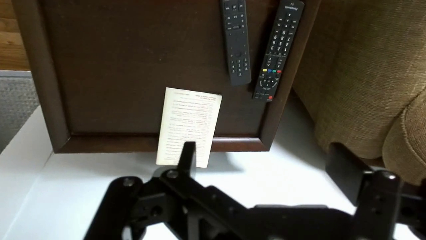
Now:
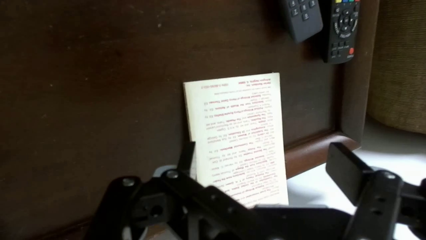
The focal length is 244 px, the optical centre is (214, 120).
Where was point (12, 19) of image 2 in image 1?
[96, 46]
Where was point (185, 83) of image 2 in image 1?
[167, 88]
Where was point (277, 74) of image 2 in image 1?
[221, 96]
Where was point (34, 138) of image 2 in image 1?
[93, 93]
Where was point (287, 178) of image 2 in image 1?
[212, 151]
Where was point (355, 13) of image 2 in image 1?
[276, 78]
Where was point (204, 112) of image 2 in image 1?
[172, 105]
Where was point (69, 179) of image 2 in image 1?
[102, 113]
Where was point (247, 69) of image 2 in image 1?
[204, 89]
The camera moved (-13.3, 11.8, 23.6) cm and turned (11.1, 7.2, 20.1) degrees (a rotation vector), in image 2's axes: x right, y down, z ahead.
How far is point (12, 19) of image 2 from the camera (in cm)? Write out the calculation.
In image 1: (96, 46)
Lens distortion: small
Corrected for the turn = (96, 46) rotated by (-11.1, -7.2, -20.1) degrees = (48, 143)
Shift in y = 143 - 19 = 124 px
Pixels from centre = 143 - 120 = 23 px
Depth = (focal length · move down - pixels from centre · move ahead) / shift = (244 · 11.8 - 23 · 23.6) / 124 = (2879.2 - 542.8) / 124 = 2336.4 / 124 = 18.8 cm
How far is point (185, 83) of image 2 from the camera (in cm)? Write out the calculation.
In image 1: (167, 88)
Lens distortion: small
Corrected for the turn = (167, 88) rotated by (-11.1, -7.2, -20.1) degrees = (135, 158)
Shift in y = 158 - 83 = 75 px
Pixels from centre = 158 - 120 = 38 px
Depth = (focal length · move down - pixels from centre · move ahead) / shift = (244 · 11.8 - 38 · 23.6) / 75 = (2879.2 - 896.8) / 75 = 1982.4 / 75 = 26.4 cm
